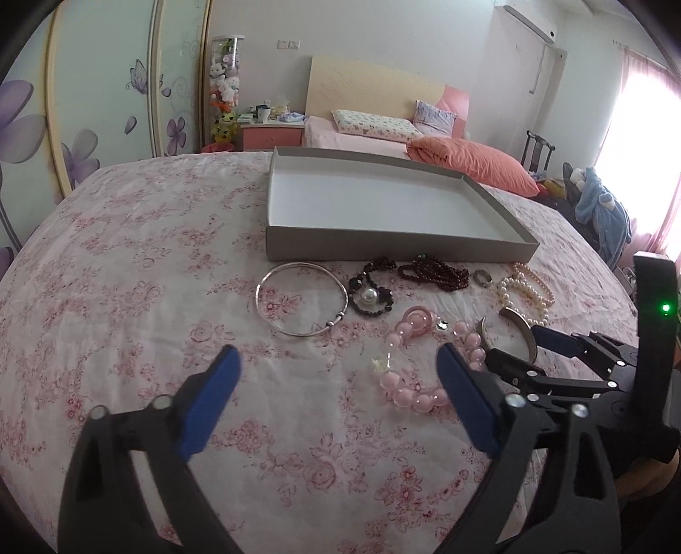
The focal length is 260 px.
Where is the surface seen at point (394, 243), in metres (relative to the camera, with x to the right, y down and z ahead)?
(0.047, -0.030, 0.220)

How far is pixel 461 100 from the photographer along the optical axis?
184.6 centimetres

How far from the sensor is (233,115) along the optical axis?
1613mm

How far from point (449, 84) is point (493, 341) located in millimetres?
2604

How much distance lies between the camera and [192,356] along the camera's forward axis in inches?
5.58

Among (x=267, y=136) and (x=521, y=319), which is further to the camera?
(x=267, y=136)

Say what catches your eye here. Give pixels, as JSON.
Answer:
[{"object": "thin silver bangle", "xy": [302, 305]}, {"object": "pink bead bracelet", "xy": [426, 362]}]

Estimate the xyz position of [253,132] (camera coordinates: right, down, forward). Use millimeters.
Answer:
(-625, -1055, 1619)

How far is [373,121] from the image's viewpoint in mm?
1684

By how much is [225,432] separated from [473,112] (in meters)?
2.946

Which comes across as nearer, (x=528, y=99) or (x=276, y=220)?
(x=276, y=220)

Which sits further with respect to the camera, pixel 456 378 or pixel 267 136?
pixel 267 136

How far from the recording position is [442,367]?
0.100 metres

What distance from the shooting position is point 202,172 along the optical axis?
1.053 ft

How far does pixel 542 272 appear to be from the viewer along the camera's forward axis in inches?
11.11

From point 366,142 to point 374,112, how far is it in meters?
0.659

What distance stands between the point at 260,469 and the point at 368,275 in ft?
0.541

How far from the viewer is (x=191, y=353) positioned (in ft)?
0.470
